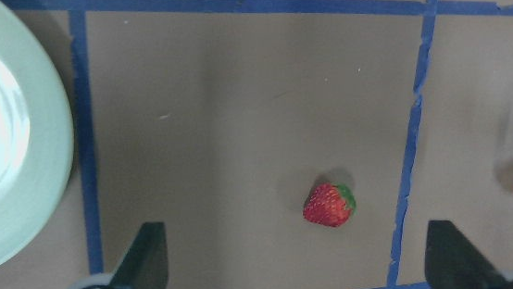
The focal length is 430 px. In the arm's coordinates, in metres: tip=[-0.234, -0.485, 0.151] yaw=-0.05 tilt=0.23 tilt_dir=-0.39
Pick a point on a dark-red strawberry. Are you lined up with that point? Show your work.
Dark-red strawberry: at (329, 207)
Where the gripper would land: (236, 123)
Gap right in the picture: about 0.060 m
Gap up in the picture: about -0.060 m
Picture right, in the arm's axes = (cos(yaw), sin(yaw)) = (cos(-0.05), sin(-0.05)) = (0.999, -0.050)
Picture up, in the arm's axes = (-sin(yaw), cos(yaw)) = (0.050, 0.999)
Move = gap right * picture right + gap up * picture up = 0.060 * (0.999, -0.050) + (-0.060) * (0.050, 0.999) = (0.057, -0.063) m
Target = tip + move = (-0.234, -0.485) + (0.057, -0.063) = (-0.177, -0.548) m
Length of the move = sqrt(0.057^2 + (-0.063)^2) = 0.085 m
Lined up (within 0.02 m)? 0.085 >= 0.02, so no
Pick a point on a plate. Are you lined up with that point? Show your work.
Plate: at (17, 124)
Where the gripper would land: (236, 123)
Gap right in the picture: about -0.138 m
Gap up in the picture: about 0.012 m
Picture right, in the arm's axes = (cos(yaw), sin(yaw)) = (cos(-0.05), sin(-0.05)) = (0.999, -0.050)
Picture up, in the arm's axes = (-sin(yaw), cos(yaw)) = (0.050, 0.999)
Move = gap right * picture right + gap up * picture up = -0.138 * (0.999, -0.050) + 0.012 * (0.050, 0.999) = (-0.137, 0.019) m
Target = tip + move = (-0.234, -0.485) + (-0.137, 0.019) = (-0.371, -0.466) m
Length of the move = sqrt((-0.137)^2 + 0.019^2) = 0.138 m
Lined up (within 0.02 m)? 0.138 >= 0.02, so no
